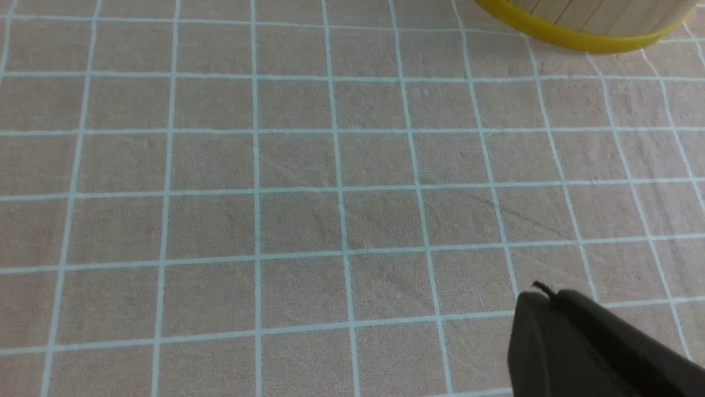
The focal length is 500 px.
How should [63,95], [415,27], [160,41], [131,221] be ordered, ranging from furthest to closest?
[415,27] > [160,41] > [63,95] > [131,221]

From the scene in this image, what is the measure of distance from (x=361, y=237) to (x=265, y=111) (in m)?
0.099

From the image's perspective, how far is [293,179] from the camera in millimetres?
292

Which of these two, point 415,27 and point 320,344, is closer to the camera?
point 320,344

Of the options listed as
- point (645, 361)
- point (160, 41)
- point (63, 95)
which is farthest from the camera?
point (160, 41)

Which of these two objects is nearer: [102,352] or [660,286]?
[102,352]

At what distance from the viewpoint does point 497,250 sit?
293 millimetres

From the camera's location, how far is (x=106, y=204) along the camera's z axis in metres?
0.269

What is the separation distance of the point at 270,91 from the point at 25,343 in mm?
188

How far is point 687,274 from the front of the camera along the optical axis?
12.08 inches

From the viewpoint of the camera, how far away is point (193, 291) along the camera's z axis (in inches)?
10.13

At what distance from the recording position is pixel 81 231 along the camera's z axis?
26.1 cm

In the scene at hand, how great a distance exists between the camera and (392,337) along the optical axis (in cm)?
26.3

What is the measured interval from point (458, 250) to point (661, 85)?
213 mm

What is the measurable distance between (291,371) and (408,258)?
0.088 meters

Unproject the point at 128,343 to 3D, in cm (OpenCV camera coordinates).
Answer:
(-11.0, 6.7, 24.3)

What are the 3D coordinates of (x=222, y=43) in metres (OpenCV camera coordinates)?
(-0.086, -0.105, 0.323)

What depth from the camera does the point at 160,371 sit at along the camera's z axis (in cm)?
24.0

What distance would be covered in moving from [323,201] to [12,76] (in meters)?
0.196

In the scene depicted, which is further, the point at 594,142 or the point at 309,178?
the point at 594,142

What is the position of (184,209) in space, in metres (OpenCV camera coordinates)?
(-0.094, 0.003, 0.274)

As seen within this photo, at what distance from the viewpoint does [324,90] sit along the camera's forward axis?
0.320 meters

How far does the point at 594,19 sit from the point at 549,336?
12.41 inches
